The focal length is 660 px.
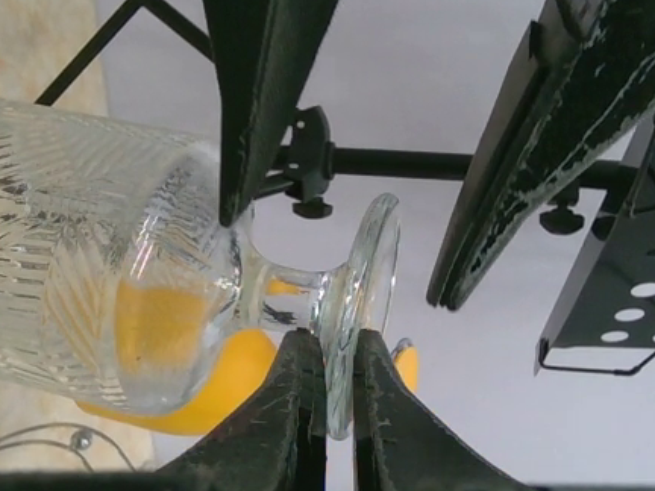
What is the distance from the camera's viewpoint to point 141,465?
2.717 feet

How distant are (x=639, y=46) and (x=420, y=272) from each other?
0.62 meters

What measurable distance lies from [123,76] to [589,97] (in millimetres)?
639

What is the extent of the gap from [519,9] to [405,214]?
226mm

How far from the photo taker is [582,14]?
10.4 cm

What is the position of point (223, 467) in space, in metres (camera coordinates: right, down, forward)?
(-0.011, 0.025, 0.073)

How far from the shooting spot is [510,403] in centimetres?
77.8

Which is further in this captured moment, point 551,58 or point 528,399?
point 528,399

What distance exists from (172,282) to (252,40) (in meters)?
0.05

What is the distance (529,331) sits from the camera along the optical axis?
2.405 feet

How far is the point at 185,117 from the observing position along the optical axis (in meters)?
0.68

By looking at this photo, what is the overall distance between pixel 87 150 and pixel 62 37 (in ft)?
1.72

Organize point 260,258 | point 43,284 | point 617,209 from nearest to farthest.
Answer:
1. point 43,284
2. point 260,258
3. point 617,209

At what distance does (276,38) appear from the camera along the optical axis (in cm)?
11.4

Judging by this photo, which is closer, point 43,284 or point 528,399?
point 43,284

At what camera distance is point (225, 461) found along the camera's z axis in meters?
0.07

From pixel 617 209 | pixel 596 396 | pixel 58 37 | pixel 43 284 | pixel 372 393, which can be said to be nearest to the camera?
pixel 372 393

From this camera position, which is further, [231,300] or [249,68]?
[231,300]

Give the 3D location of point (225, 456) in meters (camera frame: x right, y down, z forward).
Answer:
(-0.012, 0.024, 0.076)

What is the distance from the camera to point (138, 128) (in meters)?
0.15

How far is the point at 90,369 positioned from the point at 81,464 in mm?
620

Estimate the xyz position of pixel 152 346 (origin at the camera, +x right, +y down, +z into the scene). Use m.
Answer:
(-0.036, 0.021, 0.136)

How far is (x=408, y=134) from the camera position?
25.67 inches
